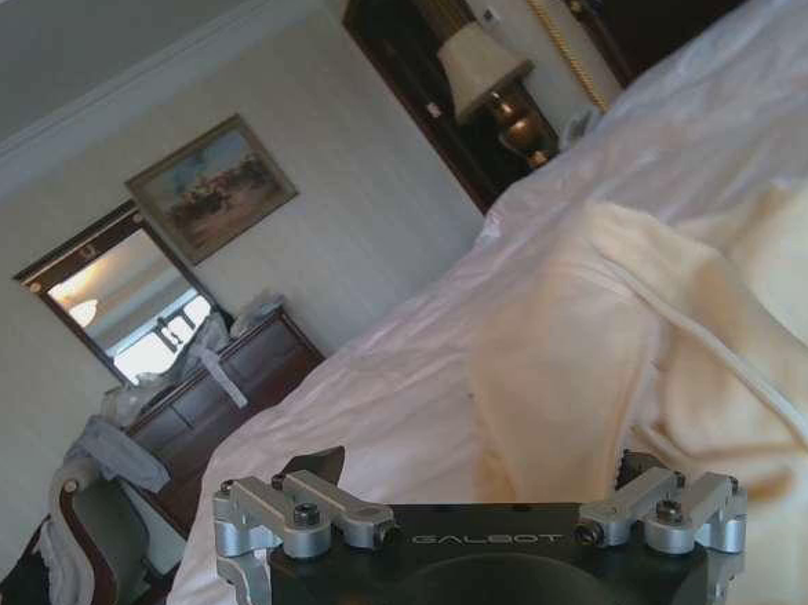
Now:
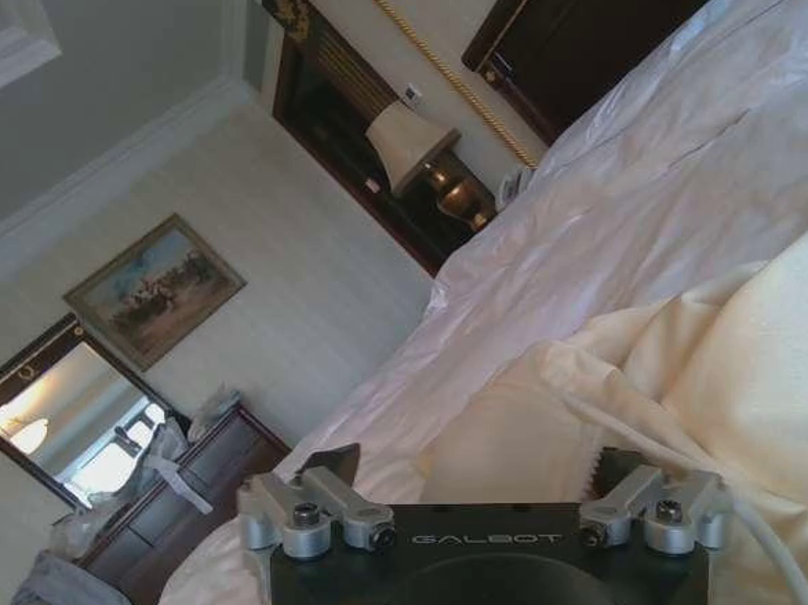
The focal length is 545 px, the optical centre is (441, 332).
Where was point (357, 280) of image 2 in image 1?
[406, 204]
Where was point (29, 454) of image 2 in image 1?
[84, 326]
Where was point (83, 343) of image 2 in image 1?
[141, 231]
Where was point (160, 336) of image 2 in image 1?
[212, 234]
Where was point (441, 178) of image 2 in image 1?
[507, 109]
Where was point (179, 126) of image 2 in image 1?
[250, 23]
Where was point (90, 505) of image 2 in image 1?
[136, 382]
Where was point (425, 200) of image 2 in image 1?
[486, 132]
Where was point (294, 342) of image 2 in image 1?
[338, 257]
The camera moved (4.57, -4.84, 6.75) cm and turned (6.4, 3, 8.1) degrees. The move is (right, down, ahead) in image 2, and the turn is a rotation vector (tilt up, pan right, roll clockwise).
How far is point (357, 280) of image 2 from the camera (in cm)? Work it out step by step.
In image 1: (406, 204)
Lens distortion: small
Without the rotation = (406, 204) rotated by (-6.4, -3, -8.1) degrees = (365, 274)
Shift in x = 365 − 357 = 8 px, too small to triangulate
Depth by eye ≈ 374.8 cm
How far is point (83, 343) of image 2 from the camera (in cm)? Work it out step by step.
In image 1: (141, 231)
Lens distortion: small
Without the rotation = (141, 231) rotated by (-6.4, -3, -8.1) degrees = (99, 337)
Shift in x = 99 − 83 = 16 px
Pixels from centre = 99 − 441 = -342 px
Depth = (focal length × move right − pixels from centre × move ahead) / shift = (545 × 4.57 − (-342) × 6.75) / 16 = (2490.65 − (-2308.5)) / 16 = 4799.15 / 16 = 299.9 cm
